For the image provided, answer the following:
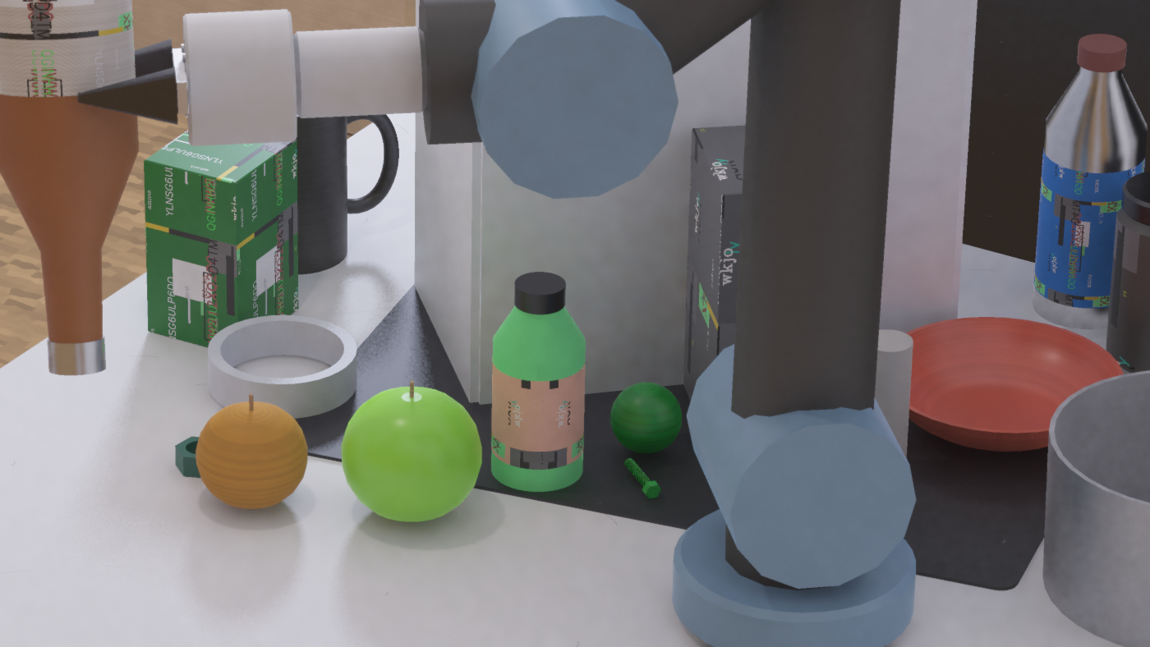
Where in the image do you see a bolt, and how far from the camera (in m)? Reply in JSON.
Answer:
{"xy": [643, 479], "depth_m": 2.802}

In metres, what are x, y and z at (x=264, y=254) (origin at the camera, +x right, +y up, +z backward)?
(-0.193, 0.043, -2.950)

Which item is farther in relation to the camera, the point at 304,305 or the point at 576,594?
the point at 304,305

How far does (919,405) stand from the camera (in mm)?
2889

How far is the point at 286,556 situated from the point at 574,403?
0.195 metres

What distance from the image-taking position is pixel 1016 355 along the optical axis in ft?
9.618

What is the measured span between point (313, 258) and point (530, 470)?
1.046 feet

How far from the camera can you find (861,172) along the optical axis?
252.6cm

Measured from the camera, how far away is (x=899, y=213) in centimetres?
290.5

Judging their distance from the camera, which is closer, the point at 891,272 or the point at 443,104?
the point at 443,104

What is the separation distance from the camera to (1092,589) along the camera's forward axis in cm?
266.0

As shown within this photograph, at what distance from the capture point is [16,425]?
2865mm

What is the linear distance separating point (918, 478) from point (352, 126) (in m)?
2.304

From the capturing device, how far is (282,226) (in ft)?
9.719

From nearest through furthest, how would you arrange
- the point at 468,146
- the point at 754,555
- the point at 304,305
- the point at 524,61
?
the point at 524,61 → the point at 754,555 → the point at 468,146 → the point at 304,305

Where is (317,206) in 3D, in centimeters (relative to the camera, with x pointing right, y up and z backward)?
(-16.5, 7.5, -303.3)

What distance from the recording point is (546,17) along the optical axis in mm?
2410

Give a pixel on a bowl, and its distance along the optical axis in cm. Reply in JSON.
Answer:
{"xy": [999, 379], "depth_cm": 292.4}

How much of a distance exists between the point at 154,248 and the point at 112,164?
510 mm
